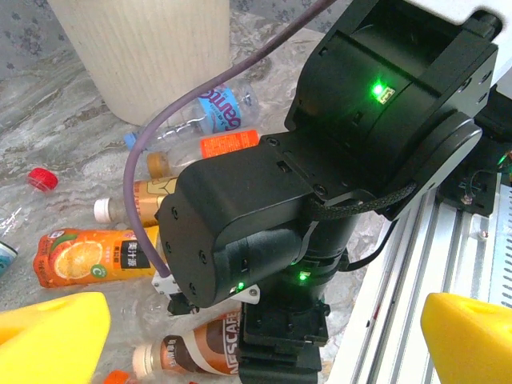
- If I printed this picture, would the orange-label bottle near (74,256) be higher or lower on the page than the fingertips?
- higher
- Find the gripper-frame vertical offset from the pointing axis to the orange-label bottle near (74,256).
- down 121 millimeters
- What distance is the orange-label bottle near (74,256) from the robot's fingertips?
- 292 millimeters
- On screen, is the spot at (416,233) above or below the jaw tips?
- above
